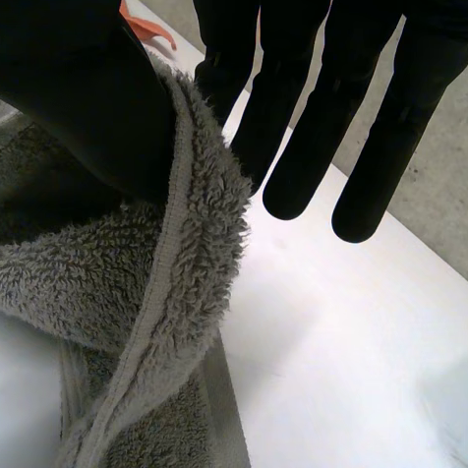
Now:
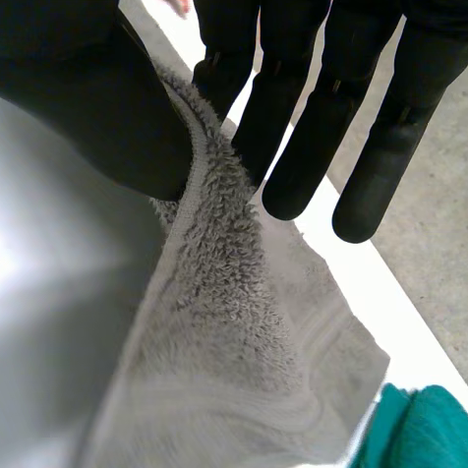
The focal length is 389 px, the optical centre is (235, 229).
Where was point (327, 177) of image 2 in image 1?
hidden
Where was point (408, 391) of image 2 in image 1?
out of view
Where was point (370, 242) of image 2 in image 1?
[411, 234]
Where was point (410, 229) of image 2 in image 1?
[451, 210]
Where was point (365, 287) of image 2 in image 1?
[422, 278]
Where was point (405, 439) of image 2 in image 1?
out of view
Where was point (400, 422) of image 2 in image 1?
out of view
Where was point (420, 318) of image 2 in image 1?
out of view
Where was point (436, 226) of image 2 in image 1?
out of view
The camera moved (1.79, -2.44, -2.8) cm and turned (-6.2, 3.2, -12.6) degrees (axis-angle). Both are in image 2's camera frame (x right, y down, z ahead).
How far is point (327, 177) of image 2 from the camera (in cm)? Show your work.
Match in image 1: hidden, so can't triangulate
Depth ≈ 69.9 cm
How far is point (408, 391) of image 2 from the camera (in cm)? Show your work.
Match in image 1: out of view, so can't triangulate
Depth ≈ 46.3 cm
